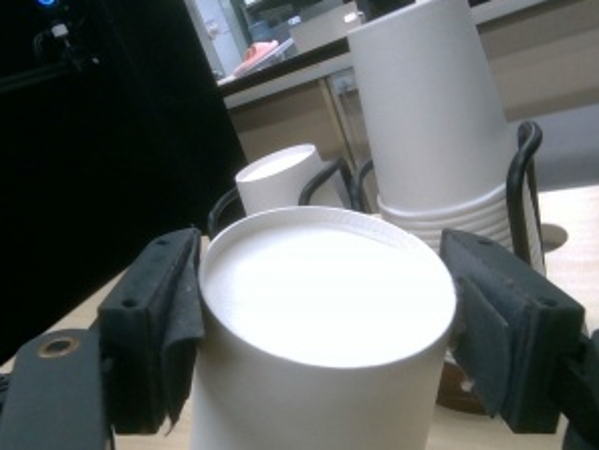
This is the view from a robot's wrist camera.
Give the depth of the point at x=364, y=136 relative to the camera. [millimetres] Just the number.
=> 1822
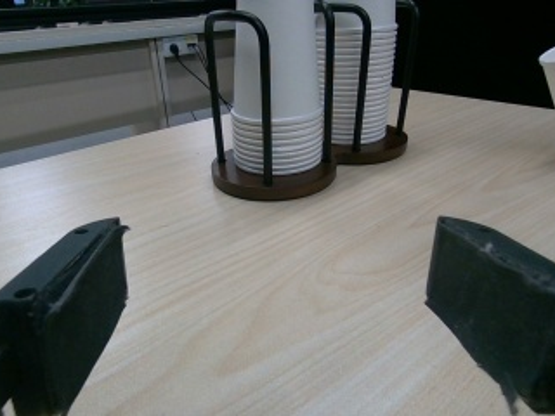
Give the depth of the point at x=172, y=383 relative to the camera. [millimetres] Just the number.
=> 149
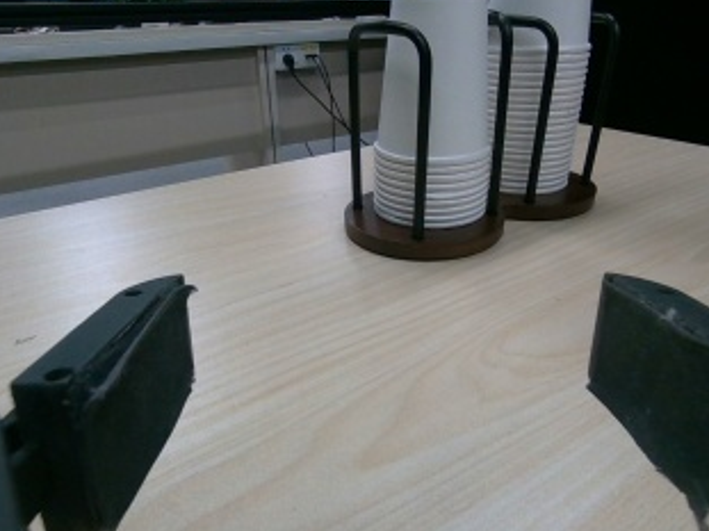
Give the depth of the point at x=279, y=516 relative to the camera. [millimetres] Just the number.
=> 151
